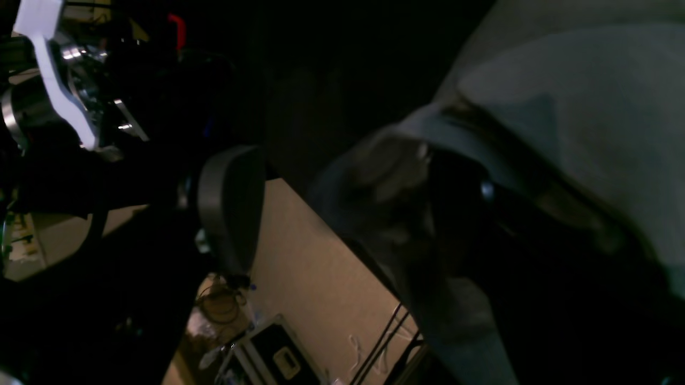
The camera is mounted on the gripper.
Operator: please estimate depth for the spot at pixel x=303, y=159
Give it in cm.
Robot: about 26.4 cm
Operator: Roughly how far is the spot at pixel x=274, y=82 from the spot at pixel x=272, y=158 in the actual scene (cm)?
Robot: about 7.2 cm
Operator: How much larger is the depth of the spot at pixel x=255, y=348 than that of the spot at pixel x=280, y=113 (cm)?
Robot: about 163.6 cm
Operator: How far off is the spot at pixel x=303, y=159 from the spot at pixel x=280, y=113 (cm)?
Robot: about 4.9 cm
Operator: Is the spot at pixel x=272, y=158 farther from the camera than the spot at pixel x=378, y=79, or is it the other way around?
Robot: the spot at pixel x=272, y=158
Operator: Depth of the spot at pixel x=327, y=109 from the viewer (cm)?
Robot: about 23.4 cm
